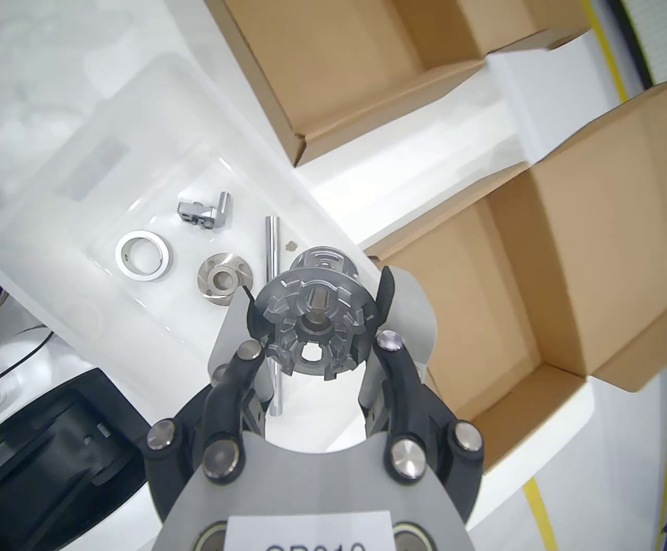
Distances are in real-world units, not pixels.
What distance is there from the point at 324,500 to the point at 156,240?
27.3cm

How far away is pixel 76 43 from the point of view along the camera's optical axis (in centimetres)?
21.3

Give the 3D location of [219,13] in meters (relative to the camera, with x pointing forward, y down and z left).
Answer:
(0.217, -0.245, 0.102)

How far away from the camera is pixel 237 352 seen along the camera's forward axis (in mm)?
85

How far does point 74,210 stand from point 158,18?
0.697 feet

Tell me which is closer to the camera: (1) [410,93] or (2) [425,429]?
(2) [425,429]

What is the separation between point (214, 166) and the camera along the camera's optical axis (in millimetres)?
261

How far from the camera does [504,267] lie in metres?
0.352

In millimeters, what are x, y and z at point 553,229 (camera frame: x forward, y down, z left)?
(282, -51, -269)

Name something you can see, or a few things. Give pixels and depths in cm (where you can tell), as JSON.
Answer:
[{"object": "flanged bush", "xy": [224, 278], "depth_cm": 26.7}, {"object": "rod", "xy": [271, 251], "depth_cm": 28.0}, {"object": "bracket", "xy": [203, 212], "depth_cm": 24.8}, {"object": "ring", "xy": [144, 255]}, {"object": "grey toothed hub", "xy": [312, 291], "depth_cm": 11.0}]

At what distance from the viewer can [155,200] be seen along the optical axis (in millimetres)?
250

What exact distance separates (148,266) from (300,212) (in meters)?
0.170

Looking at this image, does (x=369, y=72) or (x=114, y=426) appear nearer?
(x=369, y=72)

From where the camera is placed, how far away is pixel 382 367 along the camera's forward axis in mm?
80

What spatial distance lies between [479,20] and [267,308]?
1.199 ft

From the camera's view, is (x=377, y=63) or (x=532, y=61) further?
(x=532, y=61)

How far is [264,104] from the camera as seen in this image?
0.808 feet

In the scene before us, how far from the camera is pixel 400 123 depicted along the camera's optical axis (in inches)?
12.03
